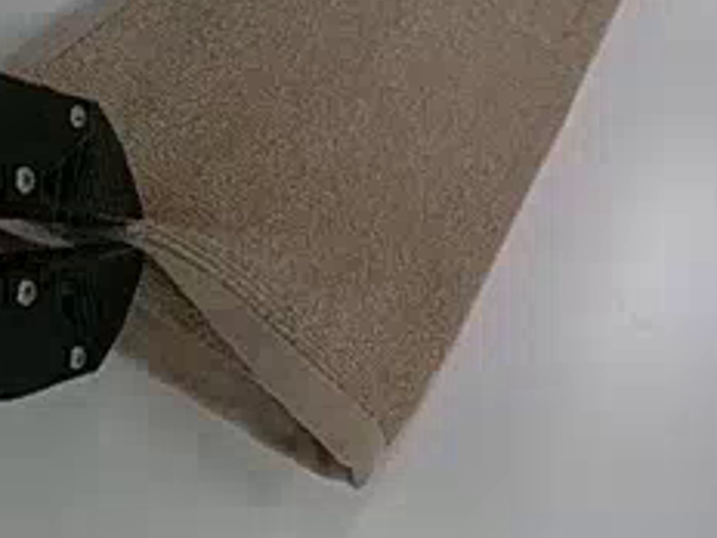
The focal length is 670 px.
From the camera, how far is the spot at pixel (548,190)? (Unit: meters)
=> Approx. 0.288 m
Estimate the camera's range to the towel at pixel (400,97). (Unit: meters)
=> Approx. 0.250 m
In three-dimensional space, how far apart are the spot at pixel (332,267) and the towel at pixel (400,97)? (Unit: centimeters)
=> Approx. 7.3 cm
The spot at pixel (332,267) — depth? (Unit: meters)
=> Approx. 0.226 m
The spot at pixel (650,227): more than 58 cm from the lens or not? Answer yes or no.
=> No
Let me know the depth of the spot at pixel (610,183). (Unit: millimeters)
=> Approx. 304 mm
